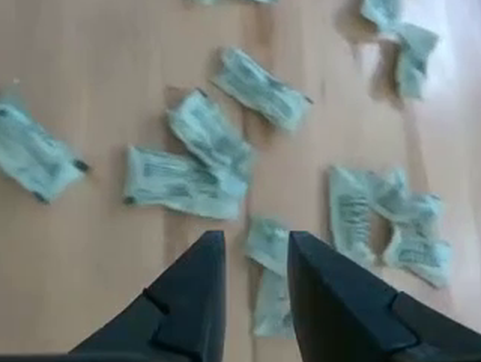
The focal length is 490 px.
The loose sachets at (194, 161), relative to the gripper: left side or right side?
The loose sachets at (194, 161) lie to the gripper's left.

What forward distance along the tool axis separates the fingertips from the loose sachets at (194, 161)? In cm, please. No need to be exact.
The axial distance from the jaws to the loose sachets at (194, 161) is 12 cm.

